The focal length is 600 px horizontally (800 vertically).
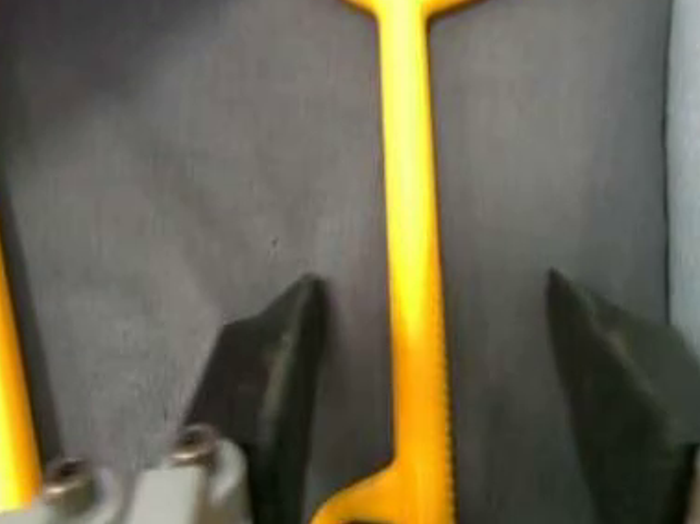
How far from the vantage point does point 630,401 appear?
0.324 ft

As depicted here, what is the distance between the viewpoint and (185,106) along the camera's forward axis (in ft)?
0.500

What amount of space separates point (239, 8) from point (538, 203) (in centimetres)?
8.4

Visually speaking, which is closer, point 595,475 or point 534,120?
point 595,475

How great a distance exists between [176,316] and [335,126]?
0.053 metres

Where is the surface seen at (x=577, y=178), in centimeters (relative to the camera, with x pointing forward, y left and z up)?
(15.3, -5.9, 1.6)

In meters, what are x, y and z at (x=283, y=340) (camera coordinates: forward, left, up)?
(0.113, 0.012, -0.011)

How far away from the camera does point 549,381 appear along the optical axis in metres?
0.148

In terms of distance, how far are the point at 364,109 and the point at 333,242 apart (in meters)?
0.027

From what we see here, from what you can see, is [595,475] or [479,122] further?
[479,122]

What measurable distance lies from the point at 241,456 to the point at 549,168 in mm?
101

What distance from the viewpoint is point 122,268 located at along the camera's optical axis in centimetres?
15.0

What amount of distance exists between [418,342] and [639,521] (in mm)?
58

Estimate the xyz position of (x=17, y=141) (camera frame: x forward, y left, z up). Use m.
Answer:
(0.155, 0.082, 0.022)

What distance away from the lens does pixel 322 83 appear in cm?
15.5

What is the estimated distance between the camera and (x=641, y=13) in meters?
0.159

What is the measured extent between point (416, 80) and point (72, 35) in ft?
0.277

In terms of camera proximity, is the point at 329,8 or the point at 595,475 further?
the point at 329,8

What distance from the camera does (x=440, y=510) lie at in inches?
5.33

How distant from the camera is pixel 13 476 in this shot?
0.135 metres

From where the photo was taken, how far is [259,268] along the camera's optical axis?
151 millimetres
